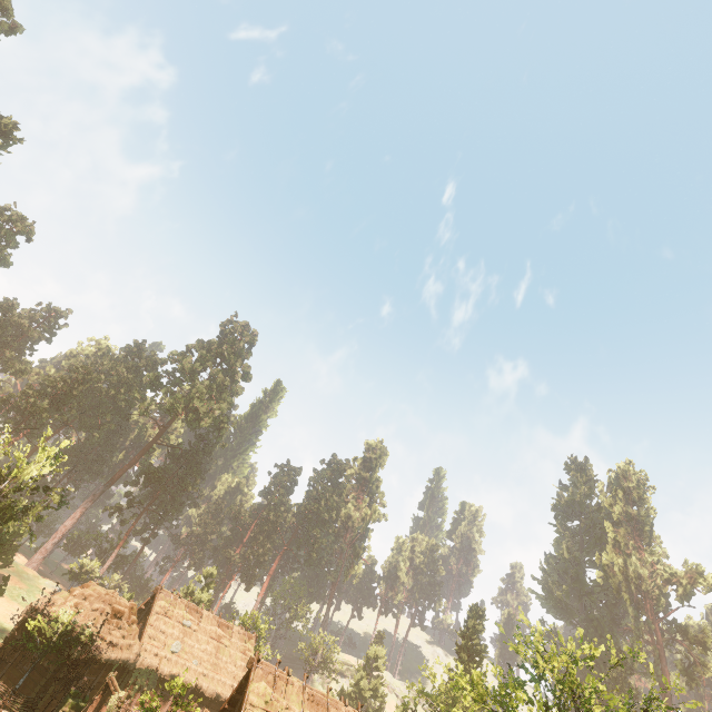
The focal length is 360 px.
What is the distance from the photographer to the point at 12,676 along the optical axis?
24219 mm

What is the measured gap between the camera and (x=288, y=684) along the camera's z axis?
2102 centimetres

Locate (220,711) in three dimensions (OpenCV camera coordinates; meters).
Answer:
(-8.19, 21.54, 21.58)

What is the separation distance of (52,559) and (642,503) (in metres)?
121

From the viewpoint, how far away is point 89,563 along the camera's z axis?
51.0 m

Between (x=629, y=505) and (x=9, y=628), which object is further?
(x=629, y=505)

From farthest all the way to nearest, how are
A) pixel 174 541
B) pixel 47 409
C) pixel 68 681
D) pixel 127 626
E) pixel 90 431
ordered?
pixel 174 541 > pixel 90 431 > pixel 47 409 > pixel 127 626 > pixel 68 681

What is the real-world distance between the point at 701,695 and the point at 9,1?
6124 inches

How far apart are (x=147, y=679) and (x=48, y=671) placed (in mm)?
8564

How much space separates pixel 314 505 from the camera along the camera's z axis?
78.3 m

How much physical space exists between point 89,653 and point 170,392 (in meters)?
46.2

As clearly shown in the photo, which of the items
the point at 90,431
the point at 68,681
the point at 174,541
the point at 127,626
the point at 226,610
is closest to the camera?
the point at 68,681

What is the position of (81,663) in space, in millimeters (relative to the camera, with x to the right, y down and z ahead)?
(-19378, 21737, 25156)

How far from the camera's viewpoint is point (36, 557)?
169ft

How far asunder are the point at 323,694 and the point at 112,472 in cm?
7122

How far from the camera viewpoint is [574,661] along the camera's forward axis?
2267cm

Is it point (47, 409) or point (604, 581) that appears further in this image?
point (604, 581)

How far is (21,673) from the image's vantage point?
24.3m

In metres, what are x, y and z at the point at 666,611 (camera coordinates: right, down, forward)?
(58.85, 48.32, 67.38)

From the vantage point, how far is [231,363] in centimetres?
7388

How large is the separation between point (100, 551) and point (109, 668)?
41.3 m

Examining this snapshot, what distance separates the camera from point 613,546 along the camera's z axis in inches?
2726
